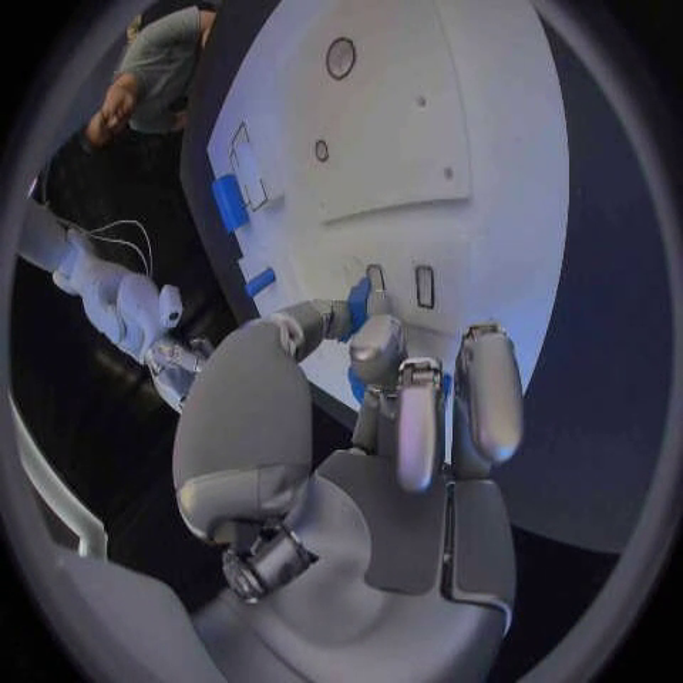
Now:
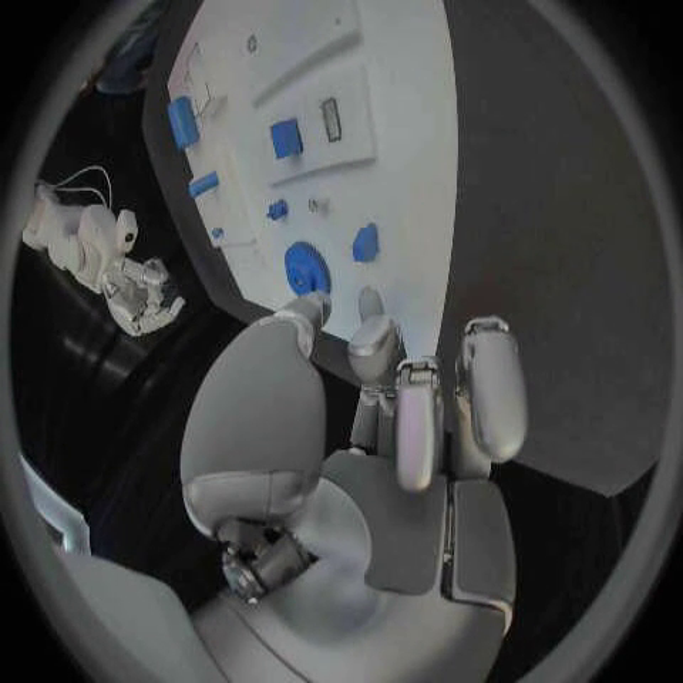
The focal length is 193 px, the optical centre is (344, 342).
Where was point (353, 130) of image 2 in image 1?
[447, 304]
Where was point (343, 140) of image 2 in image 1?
[435, 310]
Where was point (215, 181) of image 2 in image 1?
[272, 278]
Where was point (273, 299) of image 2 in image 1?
[328, 387]
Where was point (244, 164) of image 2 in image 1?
[308, 277]
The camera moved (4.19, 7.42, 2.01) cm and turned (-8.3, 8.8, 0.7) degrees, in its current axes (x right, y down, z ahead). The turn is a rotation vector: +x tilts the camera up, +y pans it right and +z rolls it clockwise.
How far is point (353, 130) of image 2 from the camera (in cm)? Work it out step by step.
Match in image 1: (447, 304)
Lens distortion: too large to triangulate
Depth ≈ 9.6 cm
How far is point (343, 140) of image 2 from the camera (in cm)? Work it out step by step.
Match in image 1: (435, 310)
Lens distortion: small
Without the rotation = (435, 310) rotated by (8.3, -8.8, -0.7) degrees = (403, 282)
Parallax in y = 282 - 140 = 142 px
Pixels from centre = 282 - 342 = -60 px
Depth = (focal length * move down - pixels from centre * move ahead) / parallax = (193 * 7.42 - (-60) * 2.01) / 142 = (1432.06 - (-120.6)) / 142 = 1552.66 / 142 = 10.9 cm
